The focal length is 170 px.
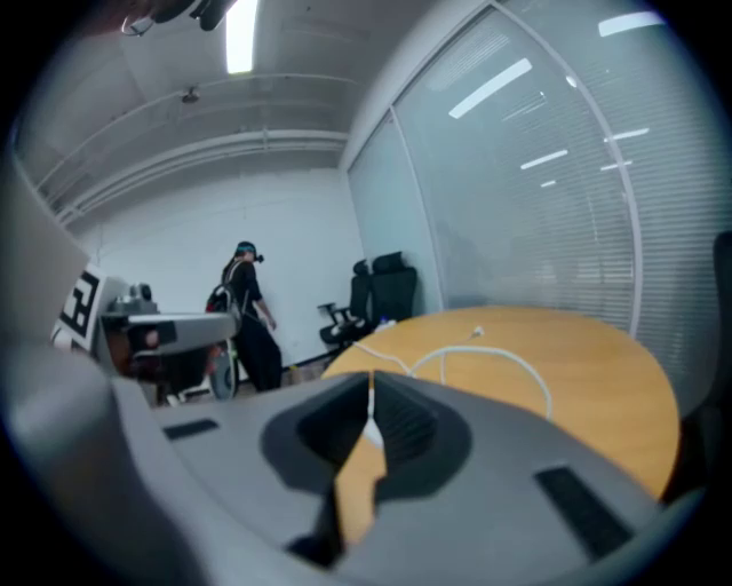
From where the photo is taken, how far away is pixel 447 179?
88.6 cm

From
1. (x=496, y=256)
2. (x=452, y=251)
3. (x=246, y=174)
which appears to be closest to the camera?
(x=496, y=256)

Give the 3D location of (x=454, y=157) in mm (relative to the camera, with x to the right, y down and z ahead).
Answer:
(488, -758, 793)

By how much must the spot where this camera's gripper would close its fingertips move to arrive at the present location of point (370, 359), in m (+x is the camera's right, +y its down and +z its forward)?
(0.007, 0.193, 0.459)

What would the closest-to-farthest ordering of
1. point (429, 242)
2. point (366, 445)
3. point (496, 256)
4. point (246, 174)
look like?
point (366, 445)
point (496, 256)
point (429, 242)
point (246, 174)

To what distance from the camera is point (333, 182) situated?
2.12m

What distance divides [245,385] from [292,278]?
149.6cm

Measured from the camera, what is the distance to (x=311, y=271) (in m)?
2.07

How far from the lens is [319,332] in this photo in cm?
193.4

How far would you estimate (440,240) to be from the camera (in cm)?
107.8

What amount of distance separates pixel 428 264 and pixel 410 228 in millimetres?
335

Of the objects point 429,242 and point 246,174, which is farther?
point 246,174

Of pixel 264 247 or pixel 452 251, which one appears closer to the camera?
pixel 452 251

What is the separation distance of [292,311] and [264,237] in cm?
96.4

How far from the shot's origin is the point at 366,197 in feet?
5.77

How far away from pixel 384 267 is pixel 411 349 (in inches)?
40.23

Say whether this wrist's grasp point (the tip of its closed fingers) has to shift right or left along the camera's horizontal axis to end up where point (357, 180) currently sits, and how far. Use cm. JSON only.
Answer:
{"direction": "left", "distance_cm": 14.3}

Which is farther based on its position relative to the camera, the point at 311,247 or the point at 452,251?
the point at 311,247

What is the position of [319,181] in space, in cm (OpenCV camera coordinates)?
(-67.7, -143.9, 204.6)

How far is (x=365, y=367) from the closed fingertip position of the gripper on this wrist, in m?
0.46

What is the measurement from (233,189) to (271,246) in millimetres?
919

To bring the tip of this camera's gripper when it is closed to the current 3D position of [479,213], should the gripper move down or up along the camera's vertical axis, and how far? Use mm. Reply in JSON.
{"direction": "up", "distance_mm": 455}

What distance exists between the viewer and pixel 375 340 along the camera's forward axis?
0.73 meters

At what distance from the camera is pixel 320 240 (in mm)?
2090

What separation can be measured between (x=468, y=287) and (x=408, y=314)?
1.647ft

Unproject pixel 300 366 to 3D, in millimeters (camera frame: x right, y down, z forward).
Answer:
(-910, 1020, 2038)

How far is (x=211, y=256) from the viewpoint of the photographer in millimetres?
1580
